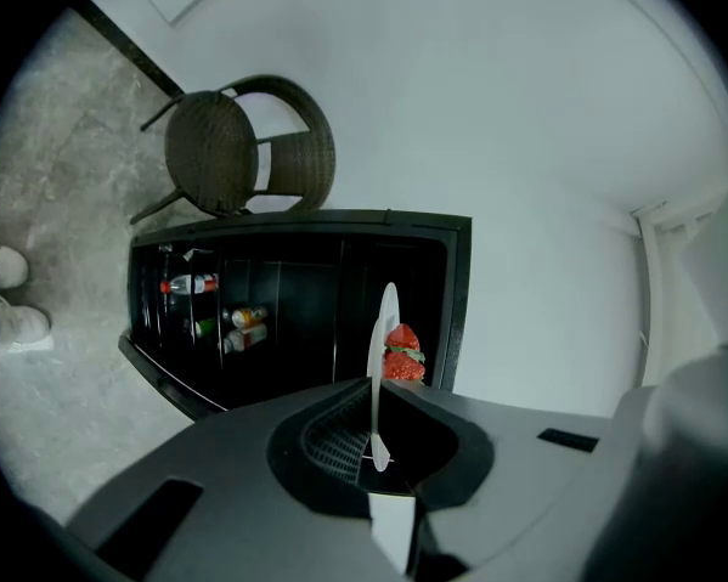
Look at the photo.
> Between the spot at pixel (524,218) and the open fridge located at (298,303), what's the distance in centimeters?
approximately 106.5 centimeters
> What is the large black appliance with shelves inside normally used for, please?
Keeping food and drinks cold
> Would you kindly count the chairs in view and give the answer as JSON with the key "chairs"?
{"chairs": 1}
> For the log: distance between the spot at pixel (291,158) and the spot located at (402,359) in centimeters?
approximately 81.9 centimeters
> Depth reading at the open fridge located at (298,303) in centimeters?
approximately 56.3 centimeters
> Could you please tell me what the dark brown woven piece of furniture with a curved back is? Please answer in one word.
Chair
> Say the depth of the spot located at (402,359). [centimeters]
approximately 12.0 centimeters
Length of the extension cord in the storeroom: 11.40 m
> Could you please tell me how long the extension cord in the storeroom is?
11.40 m
